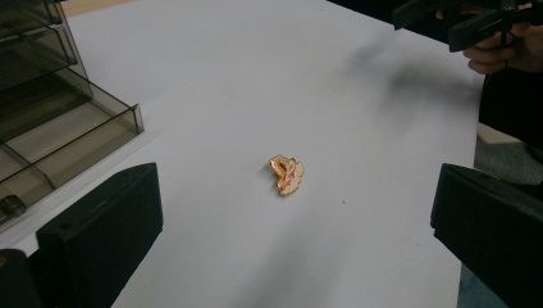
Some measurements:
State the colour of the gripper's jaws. The gripper's jaws are black.
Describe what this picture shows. A small gold-toned trinket lies on a pale tabletop between two dark gripper jaws, with a see-through drawer unit on the left and a person's hand holding a dark device at the top right.
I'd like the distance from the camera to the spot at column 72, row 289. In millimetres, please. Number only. 55
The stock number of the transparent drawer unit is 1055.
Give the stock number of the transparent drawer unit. Stock number 1055.
